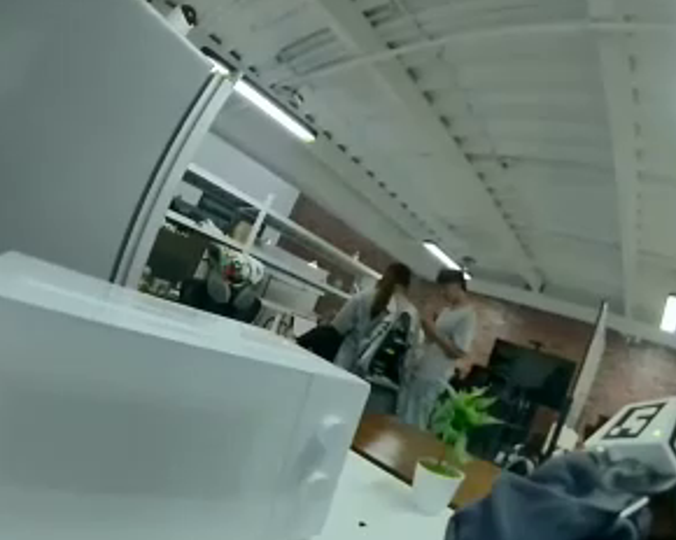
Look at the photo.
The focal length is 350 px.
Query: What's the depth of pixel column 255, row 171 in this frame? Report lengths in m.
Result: 4.747 m from the camera.
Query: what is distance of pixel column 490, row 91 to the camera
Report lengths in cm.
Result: About 234.1 cm from the camera.
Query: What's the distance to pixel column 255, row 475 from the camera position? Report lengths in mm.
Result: 380 mm.
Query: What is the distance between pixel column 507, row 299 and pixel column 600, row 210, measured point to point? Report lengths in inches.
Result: Roughly 72.7 in.
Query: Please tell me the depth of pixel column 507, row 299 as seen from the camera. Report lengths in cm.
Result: I'd estimate 420.7 cm.
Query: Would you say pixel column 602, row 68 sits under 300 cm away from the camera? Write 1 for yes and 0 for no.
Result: 1
